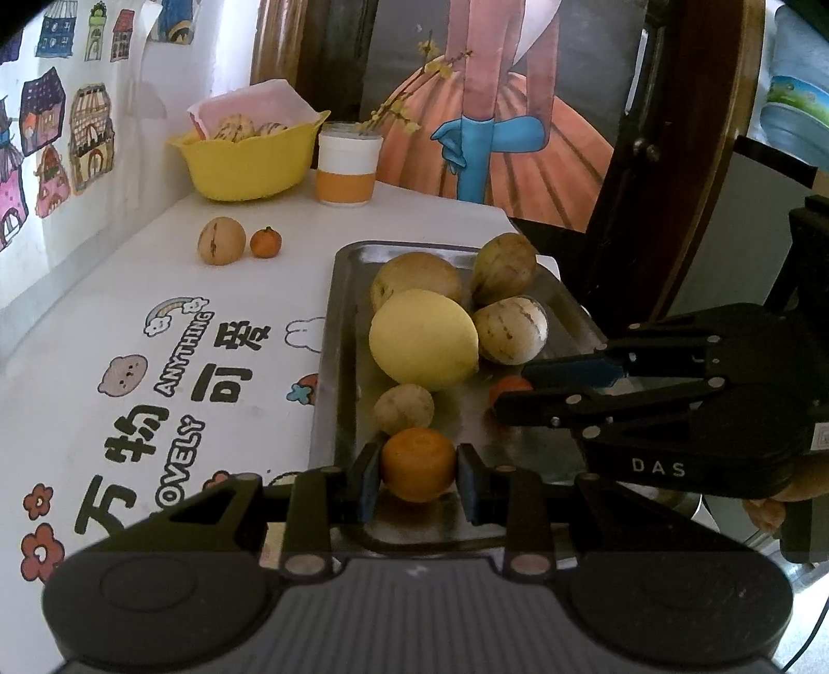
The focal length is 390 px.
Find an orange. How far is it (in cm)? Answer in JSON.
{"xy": [418, 457], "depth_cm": 14.2}
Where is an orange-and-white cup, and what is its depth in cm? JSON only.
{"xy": [346, 165], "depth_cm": 42.1}
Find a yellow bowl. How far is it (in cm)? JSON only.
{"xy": [257, 167], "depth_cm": 38.0}
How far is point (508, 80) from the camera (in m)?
0.635
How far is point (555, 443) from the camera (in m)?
0.205
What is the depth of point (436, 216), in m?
0.478
